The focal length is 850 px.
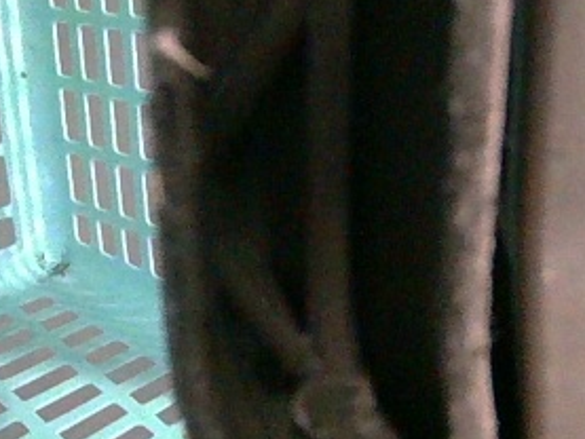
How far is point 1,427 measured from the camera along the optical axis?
290 millimetres

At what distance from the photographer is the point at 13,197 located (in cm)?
35.5

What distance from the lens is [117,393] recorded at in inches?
12.02

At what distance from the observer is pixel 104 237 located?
13.98 inches

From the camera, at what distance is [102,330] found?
0.339 meters

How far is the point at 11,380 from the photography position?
312 mm

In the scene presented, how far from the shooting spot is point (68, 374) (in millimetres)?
314

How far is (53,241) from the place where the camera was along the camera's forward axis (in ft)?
1.209
